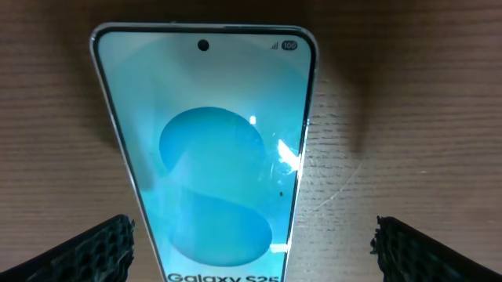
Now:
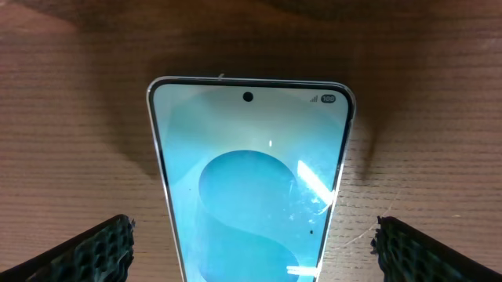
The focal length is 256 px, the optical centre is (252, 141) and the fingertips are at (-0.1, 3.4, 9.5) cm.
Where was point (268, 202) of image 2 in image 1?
[234, 165]
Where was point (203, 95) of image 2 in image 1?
[154, 45]
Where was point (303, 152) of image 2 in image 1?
[266, 107]
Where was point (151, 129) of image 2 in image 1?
[101, 87]
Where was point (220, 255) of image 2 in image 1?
[190, 224]
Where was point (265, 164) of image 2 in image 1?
[227, 121]
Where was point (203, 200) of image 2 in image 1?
[166, 165]
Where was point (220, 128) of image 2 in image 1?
[177, 83]
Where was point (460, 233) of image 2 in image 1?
[426, 189]
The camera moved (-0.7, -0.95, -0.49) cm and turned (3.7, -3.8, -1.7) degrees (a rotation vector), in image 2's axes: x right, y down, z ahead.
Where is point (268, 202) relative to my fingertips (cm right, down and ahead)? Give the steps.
Match in image 1: (234, 165)
Lens distortion: small
Without the rotation = (234, 165) rotated by (-3.7, 3.8, 1.7) degrees = (250, 181)
Disparity in y = 181 - 202 = -21 px
Pixels from centre = 181 - 141 = 40 px
Depth = (focal length * move down - pixels from centre * move ahead) / disparity = (256 * (-0.95) - 40 * (-0.49)) / (-21) = (-243.2 - (-19.6)) / (-21) = -223.6 / (-21) = 10.6 cm
Right of the camera = (x - centre x) * depth / focal length = (268 - 252) * 10.6 / 256 = 0.7 cm
Down from the camera = (y - centre y) * depth / focal length = (202 - 141) * 10.6 / 256 = 2.5 cm
Offset = (right, down, depth) - fingertips = (0.7, 2.5, 10.6) - (-0.1, 3.4, 9.5) = (0.8, -0.9, 1.1) cm
Between the fingers? maybe
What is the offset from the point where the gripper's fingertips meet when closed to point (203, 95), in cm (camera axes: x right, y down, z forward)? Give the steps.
Match in image 1: (154, 45)
Lens distortion: small
Without the rotation = (154, 45) rotated by (-3.7, 3.8, 1.7) degrees = (177, 63)
Disparity in y = 63 - 95 = -32 px
Pixels from centre = 63 - 141 = -78 px
Depth = (focal length * move down - pixels from centre * move ahead) / disparity = (256 * (-0.95) - (-78) * (-0.49)) / (-32) = (-243.2 - 38.22) / (-32) = -281.42 / (-32) = 8.8 cm
Right of the camera = (x - centre x) * depth / focal length = (203 - 252) * 8.8 / 256 = -1.7 cm
Down from the camera = (y - centre y) * depth / focal length = (95 - 141) * 8.8 / 256 = -1.6 cm
Offset = (right, down, depth) - fingertips = (-1.7, -1.6, 8.8) - (-0.1, 3.4, 9.5) = (-1.6, -5.0, -0.7) cm
Between the fingers? no
